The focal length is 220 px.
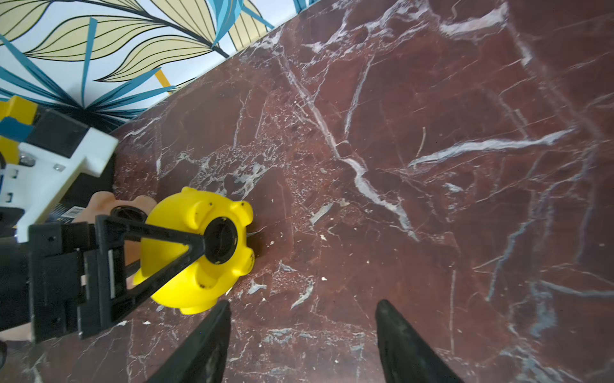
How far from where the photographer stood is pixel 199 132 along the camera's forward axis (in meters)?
0.39

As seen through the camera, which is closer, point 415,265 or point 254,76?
point 415,265

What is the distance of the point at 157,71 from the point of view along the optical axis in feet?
1.51

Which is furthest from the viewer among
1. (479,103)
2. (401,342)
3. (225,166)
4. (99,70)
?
(99,70)

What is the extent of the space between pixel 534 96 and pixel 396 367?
0.884 ft

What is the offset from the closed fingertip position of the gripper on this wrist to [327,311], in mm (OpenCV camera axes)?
(26, 66, 124)

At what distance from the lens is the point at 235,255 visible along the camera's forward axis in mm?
231

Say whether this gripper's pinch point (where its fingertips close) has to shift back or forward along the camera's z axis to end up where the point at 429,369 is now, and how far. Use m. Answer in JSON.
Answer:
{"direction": "back", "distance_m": 0.035}

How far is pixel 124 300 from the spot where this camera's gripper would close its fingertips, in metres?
0.13

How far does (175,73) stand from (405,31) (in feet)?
1.48

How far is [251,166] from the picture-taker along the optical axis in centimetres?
31.7

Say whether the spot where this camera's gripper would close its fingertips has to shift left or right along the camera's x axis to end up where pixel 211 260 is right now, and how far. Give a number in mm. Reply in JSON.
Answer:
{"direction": "left", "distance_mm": 88}

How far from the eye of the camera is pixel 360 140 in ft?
0.86

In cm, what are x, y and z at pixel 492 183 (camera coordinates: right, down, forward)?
(17.6, -0.4, 19.9)

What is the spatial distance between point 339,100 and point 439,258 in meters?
0.21

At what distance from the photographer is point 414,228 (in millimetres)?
212

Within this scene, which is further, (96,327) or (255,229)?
(255,229)

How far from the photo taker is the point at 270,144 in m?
0.32

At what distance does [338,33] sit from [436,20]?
0.428 ft

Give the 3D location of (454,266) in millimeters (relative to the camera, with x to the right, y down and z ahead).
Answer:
(135, 64, 191)

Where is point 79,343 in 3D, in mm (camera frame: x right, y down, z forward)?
(-353, 231, 342)

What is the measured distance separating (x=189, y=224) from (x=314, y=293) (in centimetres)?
14.0

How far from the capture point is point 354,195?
24.5 centimetres

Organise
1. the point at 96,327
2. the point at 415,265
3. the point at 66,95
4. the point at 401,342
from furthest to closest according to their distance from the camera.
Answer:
the point at 66,95
the point at 415,265
the point at 96,327
the point at 401,342

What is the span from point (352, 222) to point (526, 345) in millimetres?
154

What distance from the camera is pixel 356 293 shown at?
0.21 meters

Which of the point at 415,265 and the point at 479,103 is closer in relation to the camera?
the point at 415,265
